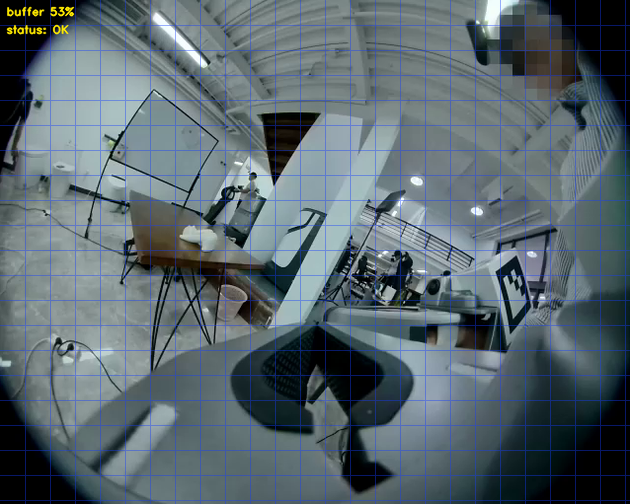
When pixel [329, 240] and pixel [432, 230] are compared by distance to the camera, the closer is pixel [329, 240].
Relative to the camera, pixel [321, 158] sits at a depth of 6.6 ft.
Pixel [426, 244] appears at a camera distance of 19.0 ft.
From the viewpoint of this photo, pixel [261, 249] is 6.0 ft away.
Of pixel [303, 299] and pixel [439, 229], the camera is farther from pixel [439, 229].
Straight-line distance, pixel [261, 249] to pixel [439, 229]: 24.9 ft.
